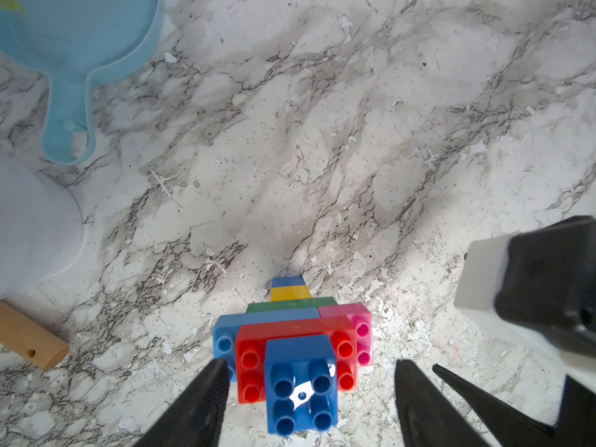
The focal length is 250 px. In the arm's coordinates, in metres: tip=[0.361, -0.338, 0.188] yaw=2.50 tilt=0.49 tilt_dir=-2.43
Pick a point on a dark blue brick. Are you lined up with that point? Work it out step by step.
Dark blue brick: pixel (300, 383)
Going straight down, the gripper lands at: (305, 355)
Offset right in the picture ≈ -0.002 m
Offset up in the picture ≈ -0.010 m
Picture right, in the arm's axes = (cos(yaw), sin(yaw)) = (cos(2.50), sin(2.50)) = (-0.801, 0.598)
Picture up, in the arm's axes = (-sin(yaw), cos(yaw)) = (-0.598, -0.801)
Move = offset right * picture right + offset up * picture up = -0.002 * (-0.801, 0.598) + (-0.010) * (-0.598, -0.801) = (0.008, 0.007) m
Goal = tip + move = (0.361, -0.338) + (0.008, 0.007) = (0.369, -0.331) m
Length of the move = sqrt(0.008^2 + 0.007^2) = 0.011 m
Lined up (within 0.02 m)? 0.011 < 0.02, so yes
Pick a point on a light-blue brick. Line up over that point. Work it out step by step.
Light-blue brick: pixel (223, 337)
Going straight down, the gripper lands at: (305, 355)
Offset right in the picture ≈ -0.040 m
Offset up in the picture ≈ -0.002 m
Picture right, in the arm's axes = (cos(yaw), sin(yaw)) = (cos(2.50), sin(2.50)) = (-0.801, 0.598)
Picture up, in the arm's axes = (-sin(yaw), cos(yaw)) = (-0.598, -0.801)
Move = offset right * picture right + offset up * picture up = -0.040 * (-0.801, 0.598) + (-0.002) * (-0.598, -0.801) = (0.033, -0.022) m
Goal = tip + move = (0.361, -0.338) + (0.033, -0.022) = (0.394, -0.360) m
Length of the move = sqrt(0.033^2 + (-0.022)^2) = 0.040 m
Lined up already (within 0.02 m)? 0.040 >= 0.02, so no
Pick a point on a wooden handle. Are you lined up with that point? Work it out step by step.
Wooden handle: pixel (18, 335)
Going straight down, the gripper lands at: (305, 355)
Offset right in the picture ≈ -0.239 m
Offset up in the picture ≈ -0.036 m (measured parallel to the ground, though from here the point appears above the landing spot)
Picture right, in the arm's axes = (cos(yaw), sin(yaw)) = (cos(2.50), sin(2.50)) = (-0.801, 0.598)
Picture up, in the arm's axes = (-sin(yaw), cos(yaw)) = (-0.598, -0.801)
Move = offset right * picture right + offset up * picture up = -0.239 * (-0.801, 0.598) + (-0.036) * (-0.598, -0.801) = (0.213, -0.114) m
Goal = tip + move = (0.361, -0.338) + (0.213, -0.114) = (0.574, -0.452) m
Length of the move = sqrt(0.213^2 + (-0.114)^2) = 0.242 m
Lined up (within 0.02 m)? 0.242 >= 0.02, so no
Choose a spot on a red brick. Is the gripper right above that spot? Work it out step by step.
Red brick: pixel (252, 360)
Going straight down, the gripper lands at: (305, 355)
Offset right in the picture ≈ -0.024 m
Offset up in the picture ≈ -0.008 m
Picture right, in the arm's axes = (cos(yaw), sin(yaw)) = (cos(2.50), sin(2.50)) = (-0.801, 0.598)
Picture up, in the arm's axes = (-sin(yaw), cos(yaw)) = (-0.598, -0.801)
Move = offset right * picture right + offset up * picture up = -0.024 * (-0.801, 0.598) + (-0.008) * (-0.598, -0.801) = (0.024, -0.008) m
Goal = tip + move = (0.361, -0.338) + (0.024, -0.008) = (0.385, -0.346) m
Length of the move = sqrt(0.024^2 + (-0.008)^2) = 0.025 m
Lined up (within 0.02 m)? 0.025 >= 0.02, so no
